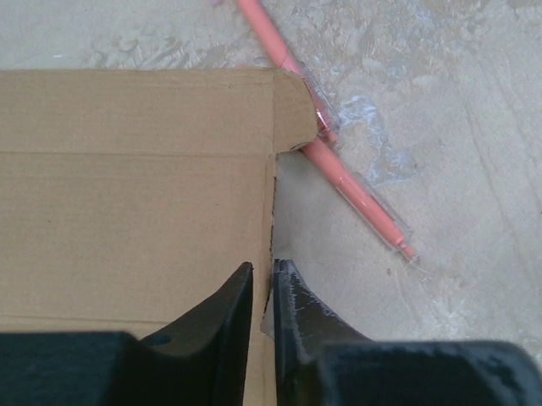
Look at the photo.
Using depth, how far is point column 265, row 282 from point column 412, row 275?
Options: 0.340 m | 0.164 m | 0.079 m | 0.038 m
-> 0.079 m
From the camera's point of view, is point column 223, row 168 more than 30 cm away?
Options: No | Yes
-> No
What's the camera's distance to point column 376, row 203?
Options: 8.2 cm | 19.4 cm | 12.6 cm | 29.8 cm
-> 19.4 cm
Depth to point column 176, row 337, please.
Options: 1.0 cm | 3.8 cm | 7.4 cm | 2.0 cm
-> 7.4 cm
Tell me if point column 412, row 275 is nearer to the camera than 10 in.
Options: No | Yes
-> Yes
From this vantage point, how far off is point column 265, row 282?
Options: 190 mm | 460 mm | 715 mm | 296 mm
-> 190 mm
